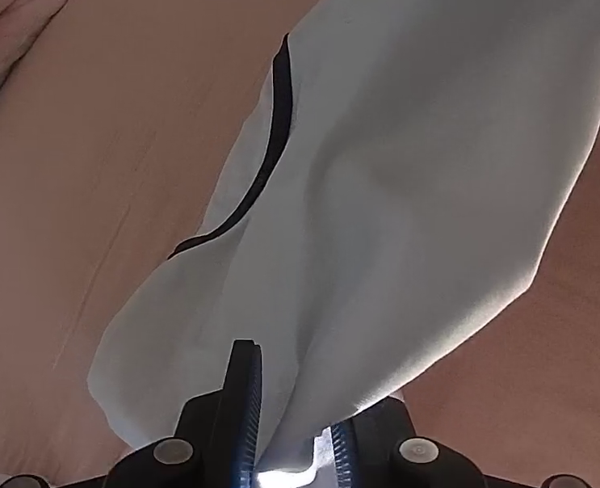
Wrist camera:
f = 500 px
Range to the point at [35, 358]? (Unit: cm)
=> 37.7 centimetres
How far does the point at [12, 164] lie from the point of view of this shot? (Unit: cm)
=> 52.8 centimetres
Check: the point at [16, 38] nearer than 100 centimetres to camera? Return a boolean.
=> True
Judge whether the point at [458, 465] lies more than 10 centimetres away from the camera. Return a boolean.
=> False
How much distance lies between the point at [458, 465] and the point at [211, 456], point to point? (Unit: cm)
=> 3.9 centimetres
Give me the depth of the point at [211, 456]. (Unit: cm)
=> 7.4 centimetres
